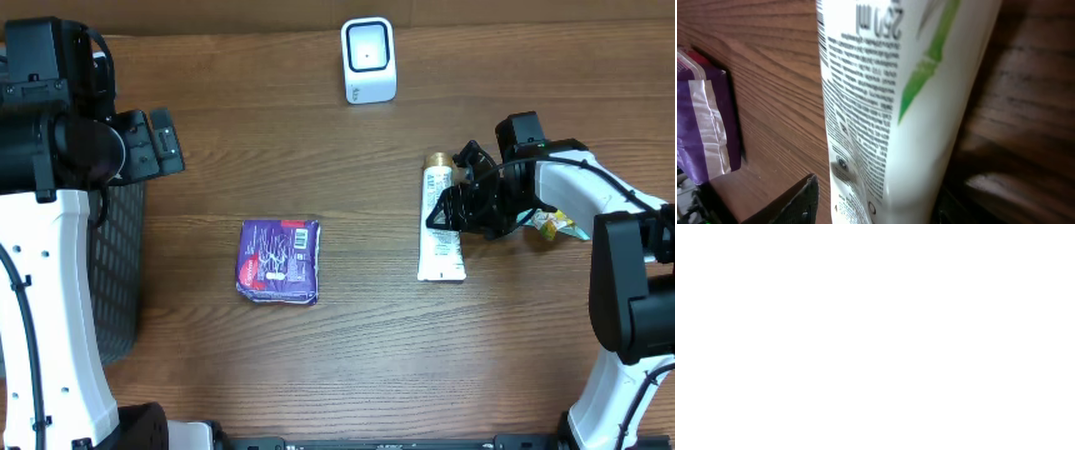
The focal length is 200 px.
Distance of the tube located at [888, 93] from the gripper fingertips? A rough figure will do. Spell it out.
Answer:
Six centimetres
